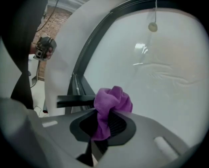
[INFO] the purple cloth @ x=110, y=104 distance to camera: 3.5 in
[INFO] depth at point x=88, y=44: 14.2 in
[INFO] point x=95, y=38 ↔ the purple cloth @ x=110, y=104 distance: 20.3 in
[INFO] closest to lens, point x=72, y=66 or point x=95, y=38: Point x=95, y=38
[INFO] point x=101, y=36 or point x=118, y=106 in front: Point x=118, y=106
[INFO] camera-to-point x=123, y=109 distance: 3.9 in
